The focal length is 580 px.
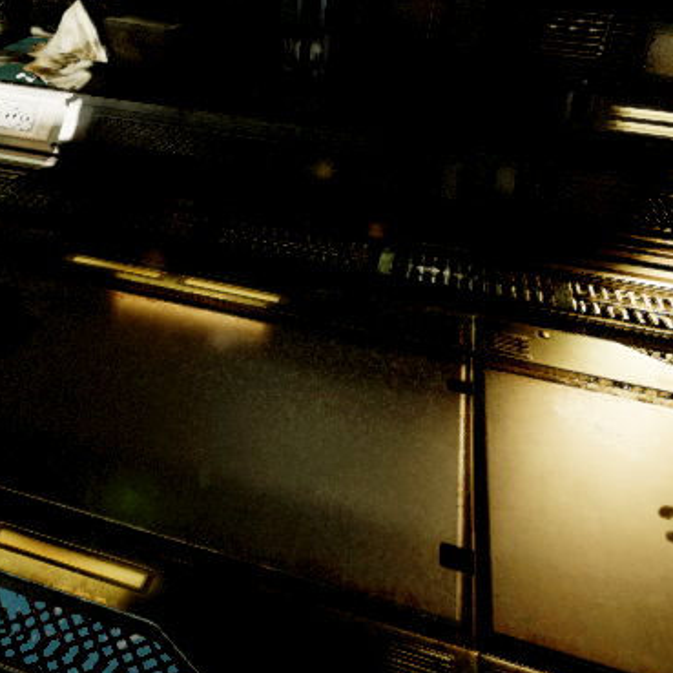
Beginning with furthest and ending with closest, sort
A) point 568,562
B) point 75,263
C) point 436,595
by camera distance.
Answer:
point 75,263
point 568,562
point 436,595

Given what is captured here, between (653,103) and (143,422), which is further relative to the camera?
(653,103)

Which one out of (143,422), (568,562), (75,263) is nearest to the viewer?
(568,562)

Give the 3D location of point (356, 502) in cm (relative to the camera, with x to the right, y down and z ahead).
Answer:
(6, 65, 254)

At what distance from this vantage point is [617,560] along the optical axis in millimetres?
2505

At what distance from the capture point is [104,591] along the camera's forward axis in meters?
2.10

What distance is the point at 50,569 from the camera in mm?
2123

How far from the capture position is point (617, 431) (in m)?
3.02

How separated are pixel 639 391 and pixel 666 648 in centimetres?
130

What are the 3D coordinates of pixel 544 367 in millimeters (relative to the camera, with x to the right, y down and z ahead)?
(1068, 134, 3255)

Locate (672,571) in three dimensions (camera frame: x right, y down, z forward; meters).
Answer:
(1.24, 0.85, 2.50)

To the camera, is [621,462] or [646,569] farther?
[621,462]

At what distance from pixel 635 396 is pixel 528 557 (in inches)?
47.9

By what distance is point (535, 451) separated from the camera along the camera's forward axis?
2.87m

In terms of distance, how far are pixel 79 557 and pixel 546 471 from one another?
1945 millimetres

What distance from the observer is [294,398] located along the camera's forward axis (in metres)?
2.93

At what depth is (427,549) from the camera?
2.43 m

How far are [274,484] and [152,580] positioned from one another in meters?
0.61

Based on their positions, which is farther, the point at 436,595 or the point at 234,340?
the point at 234,340

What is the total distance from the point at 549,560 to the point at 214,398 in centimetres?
154

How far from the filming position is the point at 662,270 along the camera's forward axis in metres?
4.23

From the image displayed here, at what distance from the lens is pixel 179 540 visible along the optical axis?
232 centimetres

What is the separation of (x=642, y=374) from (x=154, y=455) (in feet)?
8.22
